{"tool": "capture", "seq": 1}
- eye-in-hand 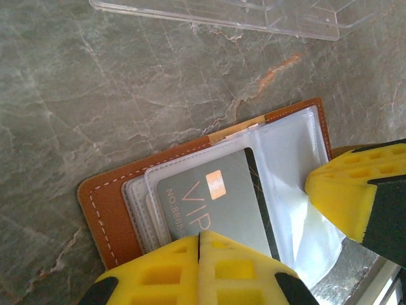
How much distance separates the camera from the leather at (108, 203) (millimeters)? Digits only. 85
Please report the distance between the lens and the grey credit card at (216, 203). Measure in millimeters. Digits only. 110
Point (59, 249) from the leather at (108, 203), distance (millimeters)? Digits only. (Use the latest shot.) 20
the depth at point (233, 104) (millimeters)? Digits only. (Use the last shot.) 128
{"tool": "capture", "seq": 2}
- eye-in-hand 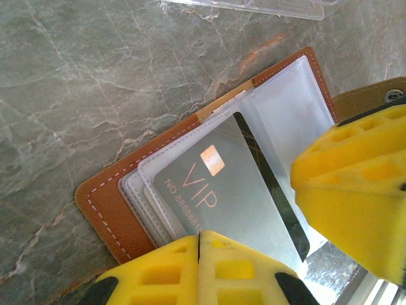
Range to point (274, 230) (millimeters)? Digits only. 124
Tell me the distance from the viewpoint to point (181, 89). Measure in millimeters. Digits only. 109
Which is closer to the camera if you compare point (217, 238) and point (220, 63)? point (217, 238)
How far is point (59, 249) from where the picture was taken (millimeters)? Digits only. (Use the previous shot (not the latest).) 78
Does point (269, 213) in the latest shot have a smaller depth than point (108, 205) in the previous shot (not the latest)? No
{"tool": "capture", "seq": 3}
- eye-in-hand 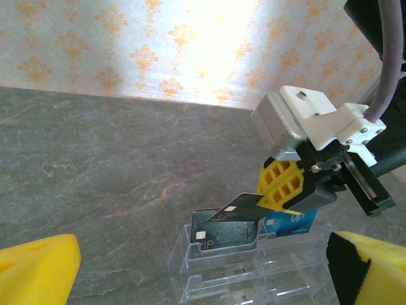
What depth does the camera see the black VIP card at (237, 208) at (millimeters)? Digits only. 254
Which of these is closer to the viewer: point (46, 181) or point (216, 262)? point (216, 262)
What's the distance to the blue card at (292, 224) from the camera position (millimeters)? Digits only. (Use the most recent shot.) 327
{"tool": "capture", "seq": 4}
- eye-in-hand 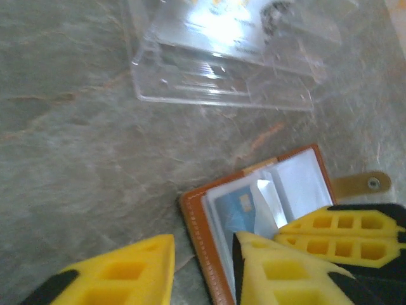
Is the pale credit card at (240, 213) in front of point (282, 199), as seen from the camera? Yes
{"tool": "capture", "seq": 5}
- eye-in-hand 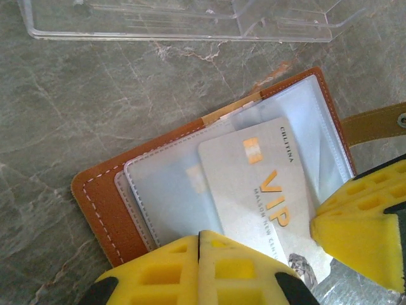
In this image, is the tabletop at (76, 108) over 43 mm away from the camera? Yes
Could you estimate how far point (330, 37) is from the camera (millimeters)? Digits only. 191
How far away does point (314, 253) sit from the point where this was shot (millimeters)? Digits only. 126
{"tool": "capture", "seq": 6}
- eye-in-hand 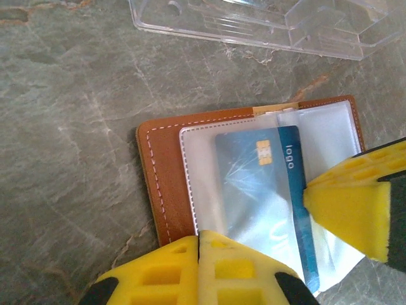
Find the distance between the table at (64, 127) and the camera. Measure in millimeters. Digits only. 80
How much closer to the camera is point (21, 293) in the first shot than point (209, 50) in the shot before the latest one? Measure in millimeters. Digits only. 53
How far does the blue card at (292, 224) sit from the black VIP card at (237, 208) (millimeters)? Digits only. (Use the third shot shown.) 117
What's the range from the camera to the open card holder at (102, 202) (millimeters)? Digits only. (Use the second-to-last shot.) 84
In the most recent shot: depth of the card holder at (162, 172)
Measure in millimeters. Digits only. 92
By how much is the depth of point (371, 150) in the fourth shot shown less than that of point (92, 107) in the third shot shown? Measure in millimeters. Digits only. 195
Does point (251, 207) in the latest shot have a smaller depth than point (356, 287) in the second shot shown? Yes
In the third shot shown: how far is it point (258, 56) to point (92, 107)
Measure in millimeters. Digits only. 407
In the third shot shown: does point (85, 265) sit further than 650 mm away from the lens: No
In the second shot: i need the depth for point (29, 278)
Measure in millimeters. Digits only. 72
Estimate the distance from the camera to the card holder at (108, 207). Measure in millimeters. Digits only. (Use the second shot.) 84
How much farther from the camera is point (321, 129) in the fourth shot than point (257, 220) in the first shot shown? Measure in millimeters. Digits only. 141
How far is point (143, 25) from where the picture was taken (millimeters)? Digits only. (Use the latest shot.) 100
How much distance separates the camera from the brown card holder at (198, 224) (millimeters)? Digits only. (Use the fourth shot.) 146
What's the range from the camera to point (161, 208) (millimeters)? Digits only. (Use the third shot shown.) 393
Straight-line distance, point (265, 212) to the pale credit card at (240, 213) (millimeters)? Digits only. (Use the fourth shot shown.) 23
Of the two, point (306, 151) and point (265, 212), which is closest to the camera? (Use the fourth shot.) point (265, 212)
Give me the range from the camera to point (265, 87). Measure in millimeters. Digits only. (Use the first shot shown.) 144
